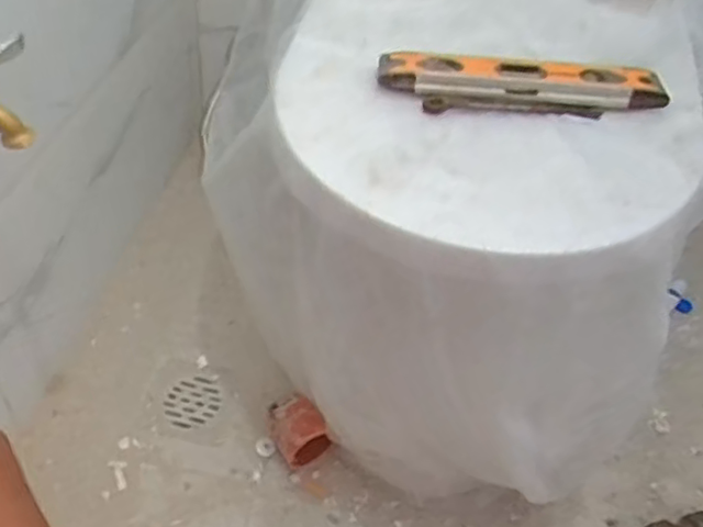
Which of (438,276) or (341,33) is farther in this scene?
(341,33)

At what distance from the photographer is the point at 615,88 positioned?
554mm

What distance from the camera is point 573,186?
498mm

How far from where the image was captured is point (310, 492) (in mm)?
762

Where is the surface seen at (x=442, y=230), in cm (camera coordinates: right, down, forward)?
(5.9, -2.2, 46.0)

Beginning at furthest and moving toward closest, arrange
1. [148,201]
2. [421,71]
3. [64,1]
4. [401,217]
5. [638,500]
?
[148,201]
[638,500]
[64,1]
[421,71]
[401,217]

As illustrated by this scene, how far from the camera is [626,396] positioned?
58.8cm

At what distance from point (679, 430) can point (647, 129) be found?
1.581 feet

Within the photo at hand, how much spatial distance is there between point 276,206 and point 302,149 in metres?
0.067

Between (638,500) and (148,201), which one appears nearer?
(638,500)

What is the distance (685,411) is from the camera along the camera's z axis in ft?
2.966

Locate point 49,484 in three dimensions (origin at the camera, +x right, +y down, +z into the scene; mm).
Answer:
(-314, 230, 739)

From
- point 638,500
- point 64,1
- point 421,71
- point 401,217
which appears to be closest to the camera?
point 401,217

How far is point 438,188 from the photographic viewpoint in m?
0.483

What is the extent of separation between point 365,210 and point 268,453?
41.8cm

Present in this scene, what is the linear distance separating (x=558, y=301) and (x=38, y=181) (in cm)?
52.4

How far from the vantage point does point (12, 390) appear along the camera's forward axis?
0.733 metres

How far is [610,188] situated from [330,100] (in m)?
0.216

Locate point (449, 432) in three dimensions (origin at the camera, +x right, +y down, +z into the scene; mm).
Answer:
(85, 146, 616)

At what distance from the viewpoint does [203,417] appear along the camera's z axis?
82.5cm

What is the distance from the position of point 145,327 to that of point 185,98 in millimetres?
374

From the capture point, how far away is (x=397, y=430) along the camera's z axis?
64.8cm

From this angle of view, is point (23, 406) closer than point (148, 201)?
Yes
